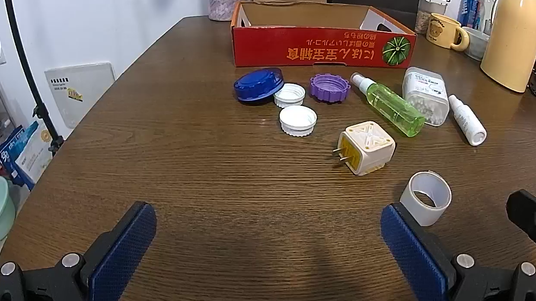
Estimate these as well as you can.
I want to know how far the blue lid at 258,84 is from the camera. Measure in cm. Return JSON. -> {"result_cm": 32.8}
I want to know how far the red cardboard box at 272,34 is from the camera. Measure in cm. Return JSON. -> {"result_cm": 39.9}
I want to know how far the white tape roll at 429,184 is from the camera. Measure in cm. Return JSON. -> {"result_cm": 21.4}
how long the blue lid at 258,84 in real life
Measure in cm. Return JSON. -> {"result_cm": 6.5}
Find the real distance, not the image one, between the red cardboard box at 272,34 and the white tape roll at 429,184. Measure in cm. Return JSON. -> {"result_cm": 30.6}
